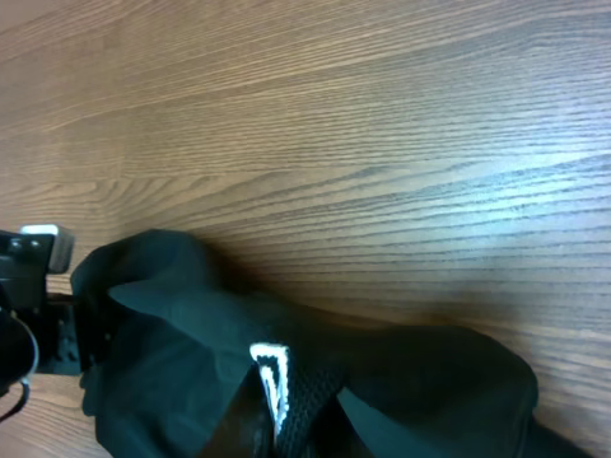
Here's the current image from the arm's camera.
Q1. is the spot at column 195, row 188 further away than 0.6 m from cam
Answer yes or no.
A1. No.

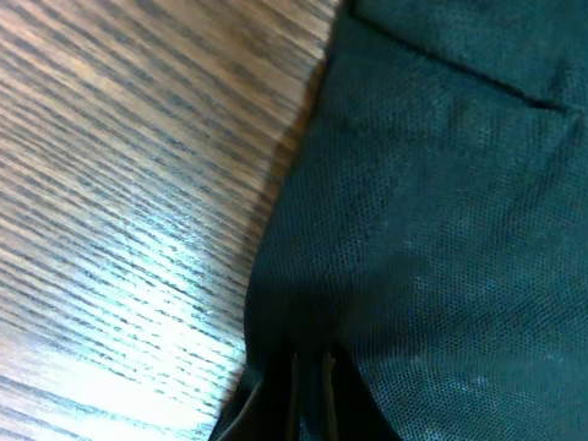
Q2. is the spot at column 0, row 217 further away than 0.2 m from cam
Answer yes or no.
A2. No.

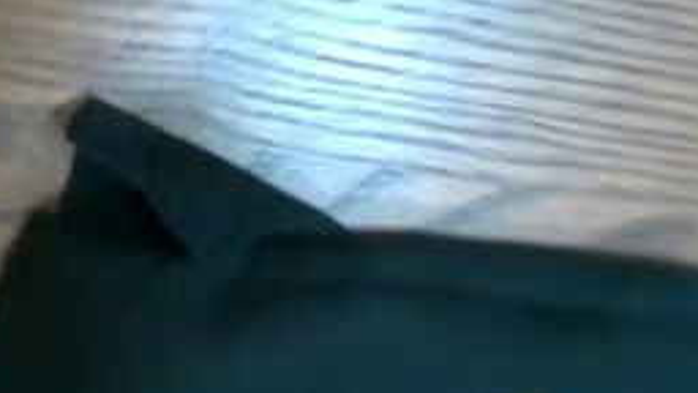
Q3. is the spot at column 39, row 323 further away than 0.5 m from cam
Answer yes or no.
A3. No.

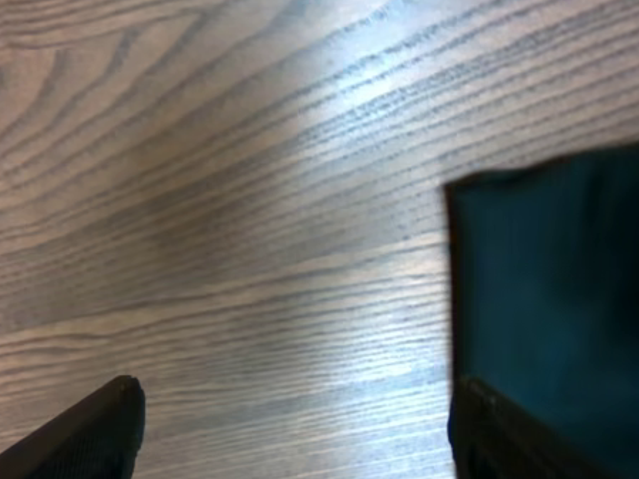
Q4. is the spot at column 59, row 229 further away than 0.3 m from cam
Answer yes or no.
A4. No.

